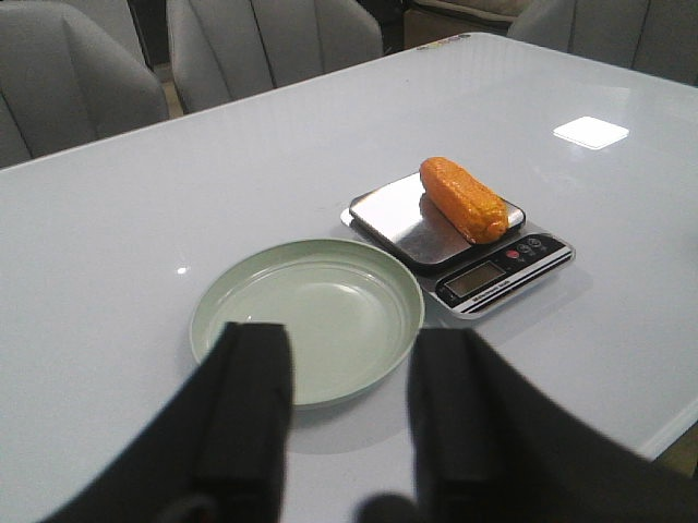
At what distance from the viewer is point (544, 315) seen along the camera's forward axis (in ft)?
1.538

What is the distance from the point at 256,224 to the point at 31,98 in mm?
673

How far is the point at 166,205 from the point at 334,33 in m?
0.725

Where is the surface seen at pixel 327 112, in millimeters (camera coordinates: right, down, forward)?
(-36, -200, 858)

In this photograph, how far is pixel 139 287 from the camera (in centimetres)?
53.9

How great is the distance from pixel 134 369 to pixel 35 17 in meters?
0.838

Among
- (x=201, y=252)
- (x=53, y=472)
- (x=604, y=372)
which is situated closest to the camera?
(x=53, y=472)

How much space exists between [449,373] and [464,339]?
1.1cm

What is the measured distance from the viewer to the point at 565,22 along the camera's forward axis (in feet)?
3.590

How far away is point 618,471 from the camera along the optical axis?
0.067 metres

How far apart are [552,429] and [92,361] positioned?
1.535ft

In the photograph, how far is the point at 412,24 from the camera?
192.7 centimetres

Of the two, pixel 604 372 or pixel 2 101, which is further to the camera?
pixel 2 101

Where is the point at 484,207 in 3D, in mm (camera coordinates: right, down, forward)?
(119, -26, 472)

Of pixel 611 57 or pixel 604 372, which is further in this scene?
pixel 611 57

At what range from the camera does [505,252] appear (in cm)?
50.2

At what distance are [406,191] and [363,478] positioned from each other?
0.307 metres

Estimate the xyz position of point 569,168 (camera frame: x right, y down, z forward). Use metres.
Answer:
(0.272, -0.085, 0.664)

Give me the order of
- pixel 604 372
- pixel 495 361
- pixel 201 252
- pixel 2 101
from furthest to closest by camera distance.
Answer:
pixel 2 101, pixel 201 252, pixel 604 372, pixel 495 361

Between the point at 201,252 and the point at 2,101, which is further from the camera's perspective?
the point at 2,101

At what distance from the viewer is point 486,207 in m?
0.472

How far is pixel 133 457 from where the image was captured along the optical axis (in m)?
0.074

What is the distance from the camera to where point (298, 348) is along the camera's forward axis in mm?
446
